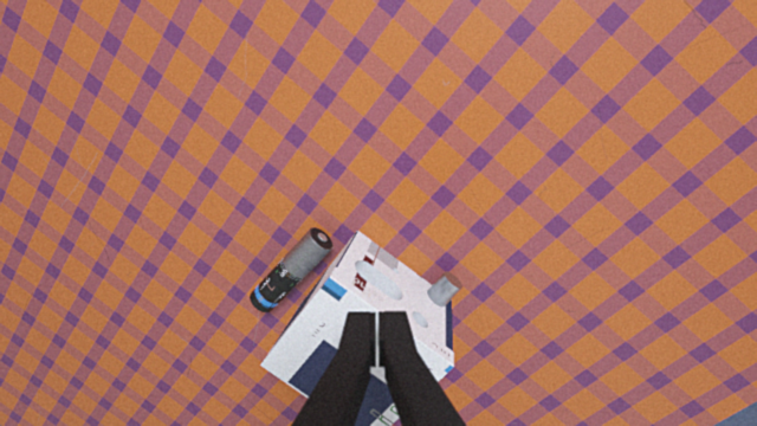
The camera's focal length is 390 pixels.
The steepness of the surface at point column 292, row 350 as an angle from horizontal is 0°.
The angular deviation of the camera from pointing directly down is 21°.
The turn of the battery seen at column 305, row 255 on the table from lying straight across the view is 48°.
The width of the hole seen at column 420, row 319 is 1.1 cm.
